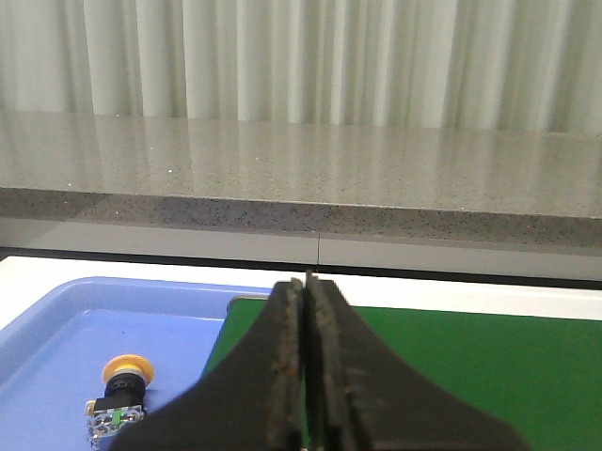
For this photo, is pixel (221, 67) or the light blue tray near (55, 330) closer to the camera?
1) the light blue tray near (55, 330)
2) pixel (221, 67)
1
